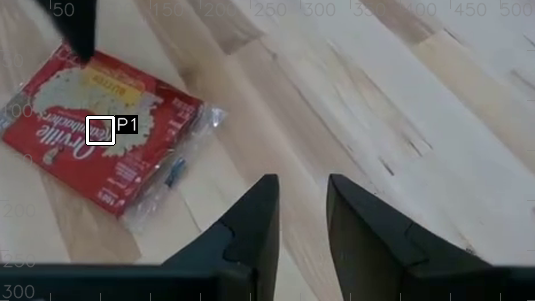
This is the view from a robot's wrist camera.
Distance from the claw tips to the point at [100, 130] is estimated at 239 mm.
